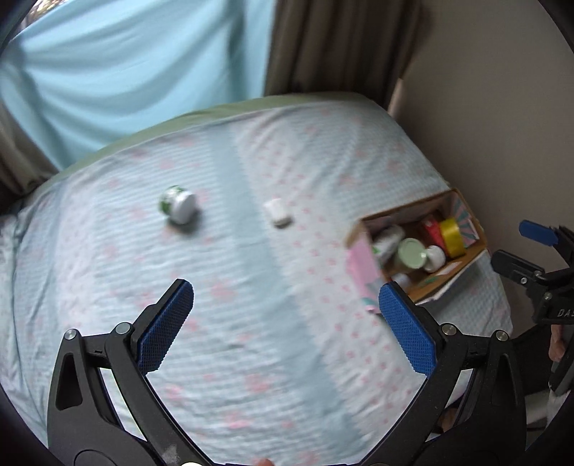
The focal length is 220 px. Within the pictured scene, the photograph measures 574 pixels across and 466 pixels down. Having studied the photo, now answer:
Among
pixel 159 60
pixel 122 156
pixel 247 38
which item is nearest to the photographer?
pixel 122 156

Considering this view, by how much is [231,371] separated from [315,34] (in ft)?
3.08

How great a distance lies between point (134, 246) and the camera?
1.322 feet

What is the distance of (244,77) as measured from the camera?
0.80 metres

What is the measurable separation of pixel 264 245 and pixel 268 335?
0.18 metres

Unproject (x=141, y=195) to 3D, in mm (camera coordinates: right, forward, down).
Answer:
(-367, 465, -60)

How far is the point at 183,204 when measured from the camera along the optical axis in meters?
0.41

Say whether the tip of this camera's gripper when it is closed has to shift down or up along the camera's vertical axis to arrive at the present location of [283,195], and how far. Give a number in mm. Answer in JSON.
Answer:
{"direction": "up", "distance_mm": 89}

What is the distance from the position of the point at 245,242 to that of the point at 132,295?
27.2 cm

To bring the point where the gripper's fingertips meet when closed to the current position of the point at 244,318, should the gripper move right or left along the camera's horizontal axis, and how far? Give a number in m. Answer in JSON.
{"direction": "left", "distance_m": 0.076}

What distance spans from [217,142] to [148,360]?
1.915 feet

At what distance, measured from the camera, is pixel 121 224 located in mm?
422

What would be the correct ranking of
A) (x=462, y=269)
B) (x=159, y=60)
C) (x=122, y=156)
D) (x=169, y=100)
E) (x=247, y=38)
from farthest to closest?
1. (x=169, y=100)
2. (x=247, y=38)
3. (x=159, y=60)
4. (x=122, y=156)
5. (x=462, y=269)

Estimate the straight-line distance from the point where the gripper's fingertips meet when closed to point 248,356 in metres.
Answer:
0.29

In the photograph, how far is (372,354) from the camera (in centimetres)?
33.9

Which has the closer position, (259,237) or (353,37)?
(259,237)

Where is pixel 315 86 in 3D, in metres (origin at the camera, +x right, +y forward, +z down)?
(0.113, 0.757, -0.529)

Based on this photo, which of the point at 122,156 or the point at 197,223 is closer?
the point at 197,223

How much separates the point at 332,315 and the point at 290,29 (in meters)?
0.81

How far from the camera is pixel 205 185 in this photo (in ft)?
1.62

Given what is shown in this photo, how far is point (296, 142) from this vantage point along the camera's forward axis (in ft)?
1.91

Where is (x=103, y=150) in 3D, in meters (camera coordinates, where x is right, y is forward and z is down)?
(-0.622, 0.527, -0.233)

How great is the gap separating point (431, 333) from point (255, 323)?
0.35 metres

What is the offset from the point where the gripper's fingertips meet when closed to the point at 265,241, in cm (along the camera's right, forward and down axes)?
(-4.3, 31.3, 0.9)

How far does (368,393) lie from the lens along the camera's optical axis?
295 mm

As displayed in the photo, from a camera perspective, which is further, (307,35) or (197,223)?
(307,35)

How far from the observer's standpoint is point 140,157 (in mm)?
519
